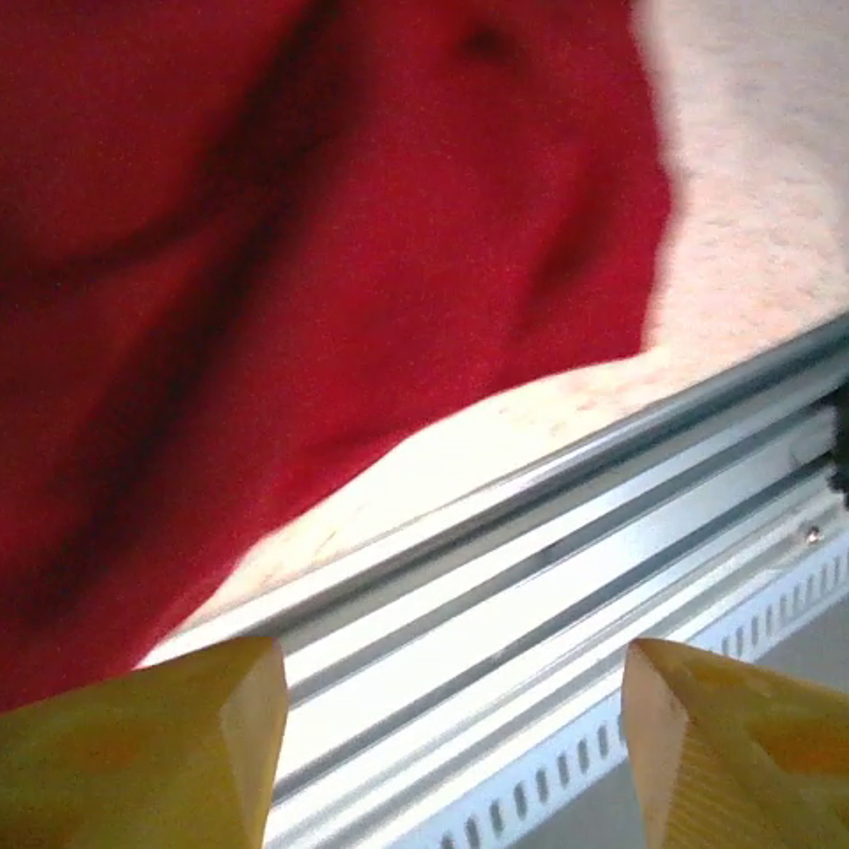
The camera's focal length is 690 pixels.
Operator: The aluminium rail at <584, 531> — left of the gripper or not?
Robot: nope
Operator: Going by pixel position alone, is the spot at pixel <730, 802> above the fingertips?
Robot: Nope.
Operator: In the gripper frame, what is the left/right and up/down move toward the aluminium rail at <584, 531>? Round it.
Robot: Right: 5cm, then down: 8cm.
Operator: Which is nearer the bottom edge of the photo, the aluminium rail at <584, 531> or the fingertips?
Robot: The fingertips.
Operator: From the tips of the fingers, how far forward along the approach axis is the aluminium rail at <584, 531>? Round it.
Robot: About 14cm.
